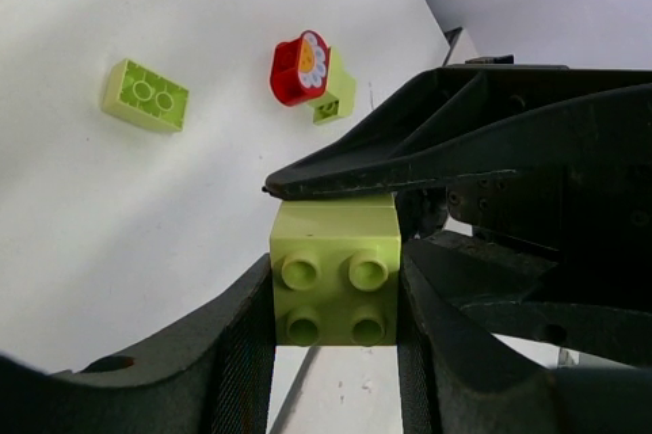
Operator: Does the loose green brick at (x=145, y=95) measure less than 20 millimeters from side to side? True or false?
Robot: False.
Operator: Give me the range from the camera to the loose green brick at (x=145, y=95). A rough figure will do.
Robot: 0.34 meters.
